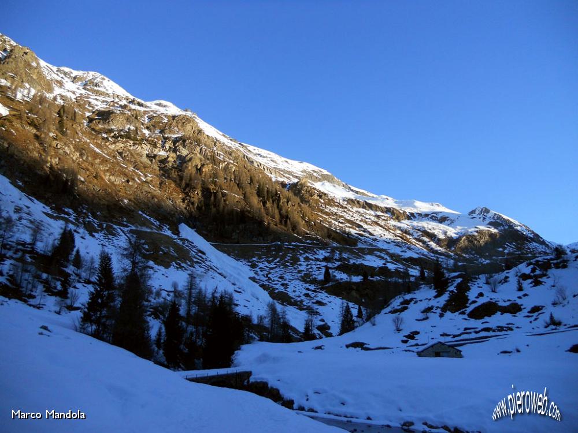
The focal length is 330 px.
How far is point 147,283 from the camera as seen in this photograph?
5009 centimetres

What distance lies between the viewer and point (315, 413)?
18562 mm

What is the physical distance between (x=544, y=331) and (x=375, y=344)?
16882 millimetres

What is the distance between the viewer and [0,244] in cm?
4012

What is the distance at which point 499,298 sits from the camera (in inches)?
1741

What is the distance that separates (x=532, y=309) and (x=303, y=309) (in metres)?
47.4

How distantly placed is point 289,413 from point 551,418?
10.8 m

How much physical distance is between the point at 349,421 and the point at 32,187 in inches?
3035

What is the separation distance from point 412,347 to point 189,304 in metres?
31.2

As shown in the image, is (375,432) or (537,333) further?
(537,333)

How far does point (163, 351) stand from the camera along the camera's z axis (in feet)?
118

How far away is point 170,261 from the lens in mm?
65875

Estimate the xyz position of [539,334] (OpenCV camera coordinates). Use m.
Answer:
(23.32, 11.00, 31.05)

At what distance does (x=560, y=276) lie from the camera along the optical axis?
43594mm

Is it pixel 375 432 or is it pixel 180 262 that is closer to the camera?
pixel 375 432

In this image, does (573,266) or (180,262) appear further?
(180,262)

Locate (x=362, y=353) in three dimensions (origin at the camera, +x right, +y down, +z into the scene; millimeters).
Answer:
(6877, 12809, 31125)

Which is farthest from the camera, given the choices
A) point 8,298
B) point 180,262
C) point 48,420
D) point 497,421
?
point 180,262

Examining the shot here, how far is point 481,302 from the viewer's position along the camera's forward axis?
44.0m

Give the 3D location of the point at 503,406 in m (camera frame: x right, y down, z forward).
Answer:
(9.65, 8.58, 15.02)

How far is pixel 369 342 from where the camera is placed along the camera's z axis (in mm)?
40844

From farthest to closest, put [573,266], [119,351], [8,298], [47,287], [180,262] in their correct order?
[180,262] > [573,266] > [47,287] > [8,298] > [119,351]

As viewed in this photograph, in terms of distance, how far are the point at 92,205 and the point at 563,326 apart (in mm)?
85638
